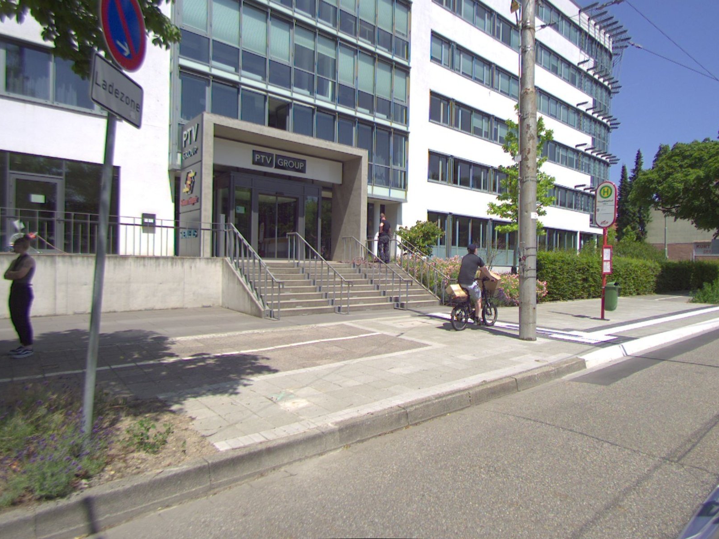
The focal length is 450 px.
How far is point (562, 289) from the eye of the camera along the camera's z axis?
16.8m

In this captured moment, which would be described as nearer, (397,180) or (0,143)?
(0,143)

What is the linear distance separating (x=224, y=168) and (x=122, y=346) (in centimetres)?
1034

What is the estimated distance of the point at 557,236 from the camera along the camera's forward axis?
35269mm

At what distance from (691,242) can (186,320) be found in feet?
250

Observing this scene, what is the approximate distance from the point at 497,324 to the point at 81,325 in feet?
28.0

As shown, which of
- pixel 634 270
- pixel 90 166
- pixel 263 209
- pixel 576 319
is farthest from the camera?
pixel 634 270

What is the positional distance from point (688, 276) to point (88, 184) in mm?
32237

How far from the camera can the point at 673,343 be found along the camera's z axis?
30.0ft

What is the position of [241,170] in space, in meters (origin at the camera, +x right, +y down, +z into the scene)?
(-4.33, -3.52, 16.51)

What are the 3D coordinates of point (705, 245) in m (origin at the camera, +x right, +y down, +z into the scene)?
(40.68, -2.71, 51.25)

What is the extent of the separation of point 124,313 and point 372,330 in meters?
5.79

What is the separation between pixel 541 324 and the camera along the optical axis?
10073 mm

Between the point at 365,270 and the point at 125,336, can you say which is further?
the point at 365,270

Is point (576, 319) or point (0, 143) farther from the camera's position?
point (0, 143)

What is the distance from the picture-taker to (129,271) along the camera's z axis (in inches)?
428

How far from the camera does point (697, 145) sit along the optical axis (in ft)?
78.9

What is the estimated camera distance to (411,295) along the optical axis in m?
13.9

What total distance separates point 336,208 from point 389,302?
674 cm

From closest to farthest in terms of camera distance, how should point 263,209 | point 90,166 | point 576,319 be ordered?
point 576,319
point 90,166
point 263,209

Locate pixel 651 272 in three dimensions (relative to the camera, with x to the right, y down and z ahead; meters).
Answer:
(15.07, 0.14, 22.56)

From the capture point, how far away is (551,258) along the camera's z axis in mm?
16049

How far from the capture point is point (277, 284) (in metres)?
11.9
